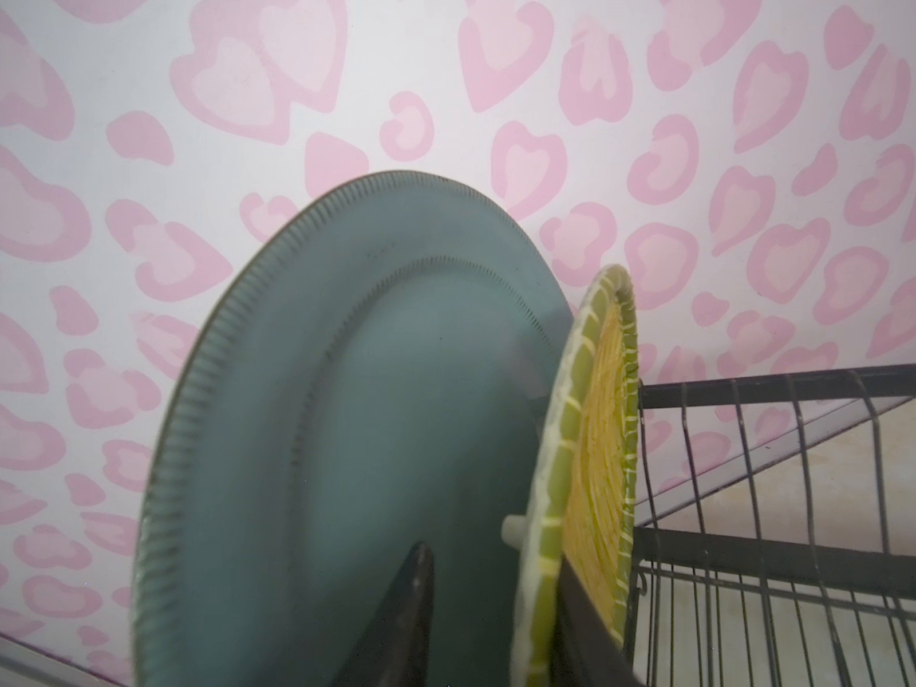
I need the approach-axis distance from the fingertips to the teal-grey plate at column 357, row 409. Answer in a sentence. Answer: The fingertips would draw even with the teal-grey plate at column 357, row 409 after a forward move of 36 millimetres.
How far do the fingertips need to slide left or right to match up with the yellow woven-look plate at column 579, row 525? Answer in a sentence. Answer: The left/right gap between the gripper fingers and the yellow woven-look plate at column 579, row 525 measures 38 millimetres to the right.
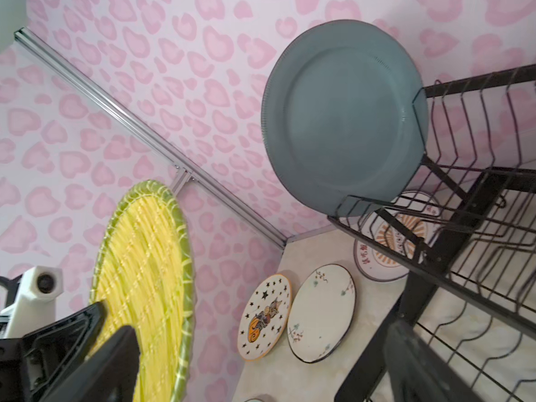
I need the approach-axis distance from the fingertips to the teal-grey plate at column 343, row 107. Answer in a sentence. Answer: The fingertips would draw even with the teal-grey plate at column 343, row 107 after a forward move of 313 millimetres.
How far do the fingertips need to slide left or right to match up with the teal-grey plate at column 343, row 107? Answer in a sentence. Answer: The left/right gap between the gripper fingers and the teal-grey plate at column 343, row 107 measures 112 millimetres to the right.
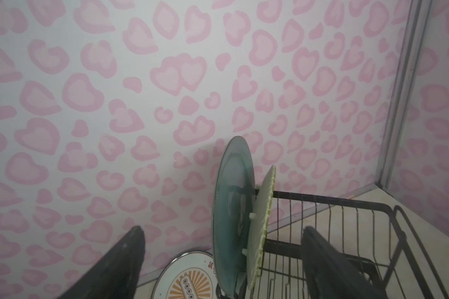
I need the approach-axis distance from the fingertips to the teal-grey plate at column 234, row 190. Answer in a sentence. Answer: The fingertips would draw even with the teal-grey plate at column 234, row 190 after a forward move of 190 millimetres.
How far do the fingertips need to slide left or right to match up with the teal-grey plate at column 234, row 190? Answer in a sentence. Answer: The left/right gap between the gripper fingers and the teal-grey plate at column 234, row 190 measures 28 millimetres to the right.
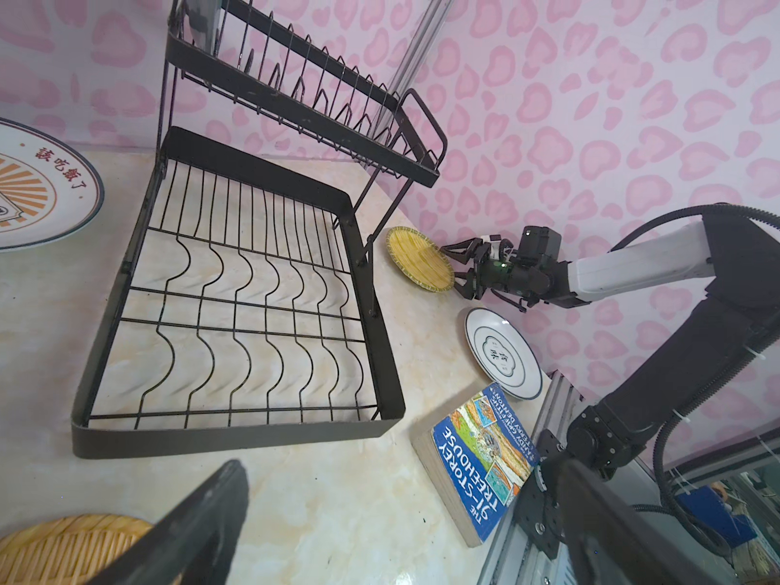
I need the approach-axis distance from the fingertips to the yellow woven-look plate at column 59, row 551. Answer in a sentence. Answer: The fingertips would draw even with the yellow woven-look plate at column 59, row 551 after a forward move of 63 millimetres.
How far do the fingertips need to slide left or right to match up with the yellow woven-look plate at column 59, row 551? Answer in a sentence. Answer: The left/right gap between the gripper fingers and the yellow woven-look plate at column 59, row 551 measures 224 millimetres to the left.
